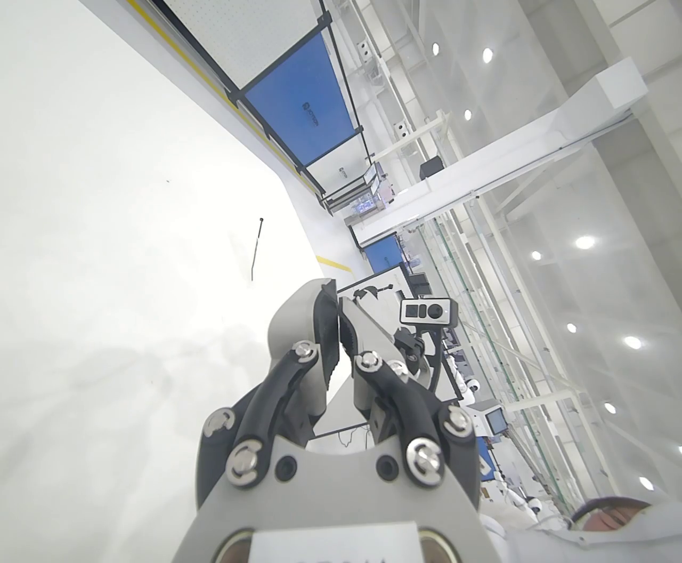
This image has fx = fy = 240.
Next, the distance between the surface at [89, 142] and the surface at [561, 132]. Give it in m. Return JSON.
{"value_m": 3.206}
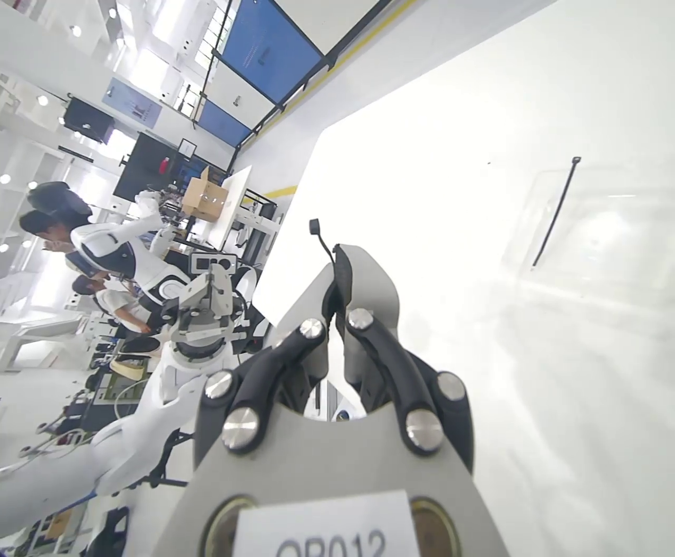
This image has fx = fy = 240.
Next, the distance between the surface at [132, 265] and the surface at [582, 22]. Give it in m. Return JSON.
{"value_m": 1.852}
